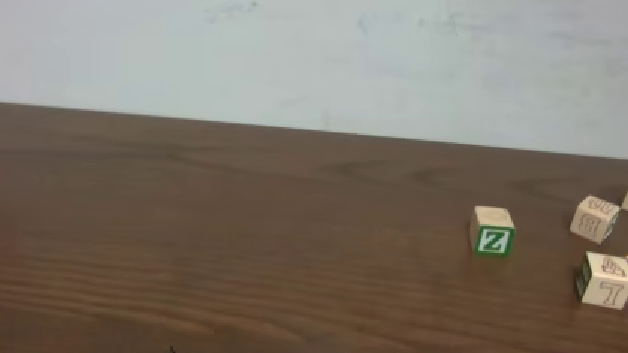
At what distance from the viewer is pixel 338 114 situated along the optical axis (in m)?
0.606

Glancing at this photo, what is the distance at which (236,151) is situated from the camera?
0.554 metres

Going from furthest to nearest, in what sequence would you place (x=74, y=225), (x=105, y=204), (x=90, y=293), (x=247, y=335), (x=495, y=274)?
1. (x=105, y=204)
2. (x=74, y=225)
3. (x=495, y=274)
4. (x=90, y=293)
5. (x=247, y=335)

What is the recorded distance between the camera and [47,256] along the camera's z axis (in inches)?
15.06

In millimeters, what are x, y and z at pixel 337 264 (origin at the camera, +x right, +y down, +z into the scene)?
(19, 69, 381)

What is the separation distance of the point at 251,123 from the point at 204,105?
6.2 cm

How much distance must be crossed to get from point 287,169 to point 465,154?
214mm

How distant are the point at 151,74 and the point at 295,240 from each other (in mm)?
326

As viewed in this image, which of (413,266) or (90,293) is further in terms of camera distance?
(413,266)

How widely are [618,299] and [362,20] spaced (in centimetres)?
38.3

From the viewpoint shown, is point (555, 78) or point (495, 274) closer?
point (495, 274)

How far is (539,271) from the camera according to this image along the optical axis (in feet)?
1.241

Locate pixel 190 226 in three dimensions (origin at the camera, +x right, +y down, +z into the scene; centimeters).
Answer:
(-10.4, 4.3, 42.3)

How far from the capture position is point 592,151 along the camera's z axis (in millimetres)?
581

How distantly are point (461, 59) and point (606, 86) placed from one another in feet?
0.574

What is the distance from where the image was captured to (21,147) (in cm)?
54.7

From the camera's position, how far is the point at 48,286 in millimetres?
353

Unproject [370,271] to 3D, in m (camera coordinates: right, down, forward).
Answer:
(0.044, 0.075, 0.374)

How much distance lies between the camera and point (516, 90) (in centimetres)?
56.1

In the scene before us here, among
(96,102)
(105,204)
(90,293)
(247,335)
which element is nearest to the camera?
(247,335)

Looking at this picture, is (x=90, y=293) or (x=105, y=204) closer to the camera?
(x=90, y=293)

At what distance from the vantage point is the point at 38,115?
622 millimetres

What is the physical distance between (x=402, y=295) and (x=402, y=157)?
234 millimetres
